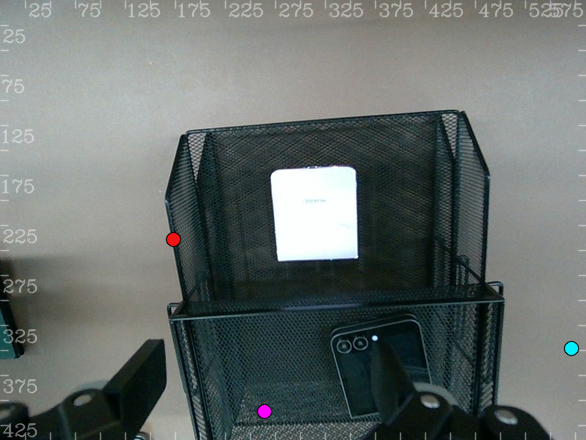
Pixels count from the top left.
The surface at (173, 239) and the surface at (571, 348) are 47.5 centimeters apart.
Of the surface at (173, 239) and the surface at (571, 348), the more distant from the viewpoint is the surface at (571, 348).
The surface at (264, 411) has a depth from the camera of 42.1 centimeters.
